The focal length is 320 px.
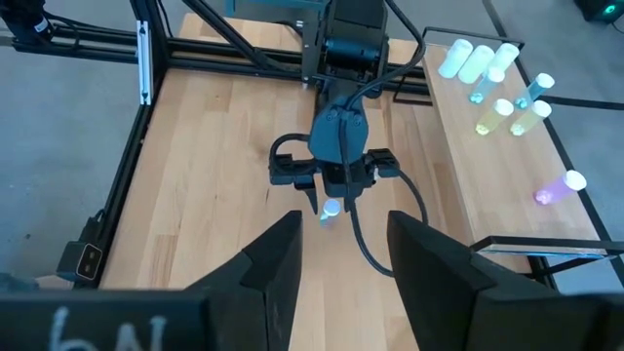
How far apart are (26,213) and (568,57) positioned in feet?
11.968

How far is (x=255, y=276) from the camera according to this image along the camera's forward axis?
0.062 m

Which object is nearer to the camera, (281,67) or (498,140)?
(498,140)

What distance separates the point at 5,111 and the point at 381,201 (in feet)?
6.091

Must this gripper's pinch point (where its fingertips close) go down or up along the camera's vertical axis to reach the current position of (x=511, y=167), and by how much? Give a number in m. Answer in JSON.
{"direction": "up", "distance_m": 0.027}

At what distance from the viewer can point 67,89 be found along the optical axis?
1597mm

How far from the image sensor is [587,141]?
6.631 feet

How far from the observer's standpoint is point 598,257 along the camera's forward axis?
0.423m

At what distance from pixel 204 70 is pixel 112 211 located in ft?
1.147

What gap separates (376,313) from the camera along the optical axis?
48.6 centimetres

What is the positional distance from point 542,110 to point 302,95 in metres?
0.439

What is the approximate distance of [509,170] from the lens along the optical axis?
1.569 ft

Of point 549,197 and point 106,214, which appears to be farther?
point 106,214

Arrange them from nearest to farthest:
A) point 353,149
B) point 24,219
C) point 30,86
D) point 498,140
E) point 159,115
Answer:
1. point 353,149
2. point 498,140
3. point 159,115
4. point 24,219
5. point 30,86

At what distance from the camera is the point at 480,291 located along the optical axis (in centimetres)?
5.7

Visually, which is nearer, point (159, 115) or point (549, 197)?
point (549, 197)

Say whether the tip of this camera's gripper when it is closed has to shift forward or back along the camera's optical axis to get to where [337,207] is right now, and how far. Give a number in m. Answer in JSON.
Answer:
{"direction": "forward", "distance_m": 0.399}

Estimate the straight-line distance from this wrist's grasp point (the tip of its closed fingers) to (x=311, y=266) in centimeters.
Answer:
42.1

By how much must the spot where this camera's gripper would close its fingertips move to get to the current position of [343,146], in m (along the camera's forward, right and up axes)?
(0.217, 0.024, 0.045)

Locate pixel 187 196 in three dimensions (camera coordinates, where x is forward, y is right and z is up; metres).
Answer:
(0.537, -0.211, -0.041)

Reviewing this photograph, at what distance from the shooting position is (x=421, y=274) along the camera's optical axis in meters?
0.078

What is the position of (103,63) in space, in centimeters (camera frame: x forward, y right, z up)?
(172.1, -115.2, 60.5)

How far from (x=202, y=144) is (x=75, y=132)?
1.289 meters

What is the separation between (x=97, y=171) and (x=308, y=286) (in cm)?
133.5

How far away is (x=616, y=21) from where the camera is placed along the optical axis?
283.3 centimetres

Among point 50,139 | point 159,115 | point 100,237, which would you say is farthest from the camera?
point 50,139

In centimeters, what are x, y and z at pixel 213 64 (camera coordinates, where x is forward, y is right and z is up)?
(67.7, -21.2, 23.4)
